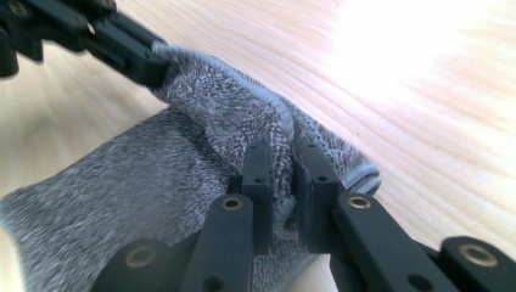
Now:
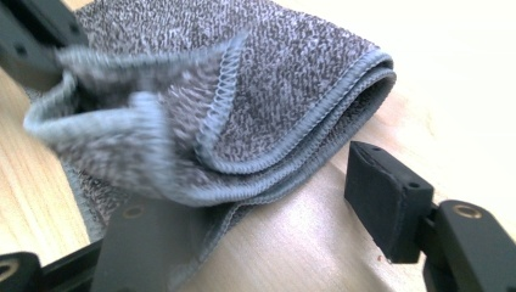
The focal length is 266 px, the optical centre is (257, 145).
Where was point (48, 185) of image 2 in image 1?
out of view
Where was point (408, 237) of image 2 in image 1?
on the gripper
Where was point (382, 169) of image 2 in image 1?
on the gripper
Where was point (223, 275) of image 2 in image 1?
out of view
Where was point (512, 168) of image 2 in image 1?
out of view
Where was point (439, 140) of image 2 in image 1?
out of view
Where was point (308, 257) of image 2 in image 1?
out of view
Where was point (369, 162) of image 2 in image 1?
on the gripper
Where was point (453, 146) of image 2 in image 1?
out of view
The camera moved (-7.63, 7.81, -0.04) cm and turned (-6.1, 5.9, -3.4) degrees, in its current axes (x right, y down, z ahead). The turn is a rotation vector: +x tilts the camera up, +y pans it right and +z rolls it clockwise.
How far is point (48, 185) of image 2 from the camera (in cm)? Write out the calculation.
Same point in image 1: out of view, so can't triangulate
Depth ≈ 10.9 cm
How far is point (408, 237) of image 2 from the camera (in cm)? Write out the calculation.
Same point in image 1: it moves with the camera, so can't triangulate
Depth ≈ 6.3 cm
